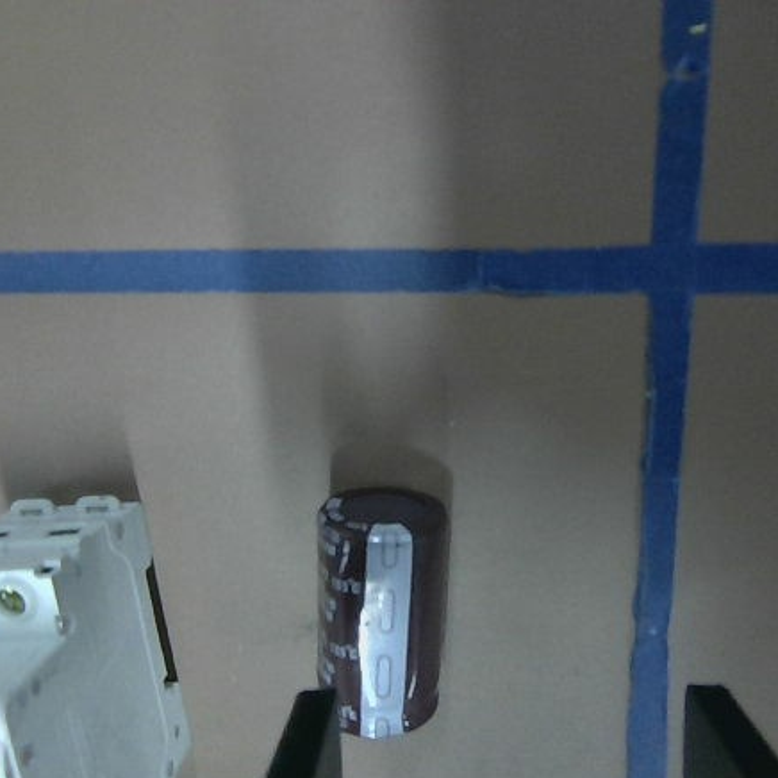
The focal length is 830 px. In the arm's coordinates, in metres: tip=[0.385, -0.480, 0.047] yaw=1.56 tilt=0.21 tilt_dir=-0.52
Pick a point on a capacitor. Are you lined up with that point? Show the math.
Capacitor: at (380, 534)
Spot straight below the gripper: (513, 603)
Error right in the image ≈ -0.028 m
Error up in the image ≈ 0.031 m
Image right, in the arm's axes = (cos(yaw), sin(yaw)) = (cos(1.56), sin(1.56)) = (0.011, 1.000)
Image up, in the arm's axes = (-sin(yaw), cos(yaw)) = (-1.000, 0.011)
Move = error right * image right + error up * image up = -0.028 * (0.011, 1.000) + 0.031 * (-1.000, 0.011) = (-0.031, -0.028) m
Goal = tip + move = (0.385, -0.480) + (-0.031, -0.028) = (0.354, -0.508) m
Length of the move = sqrt((-0.031)^2 + (-0.028)^2) = 0.042 m
Lined up (within 0.02 m)? 0.042 >= 0.02, so no
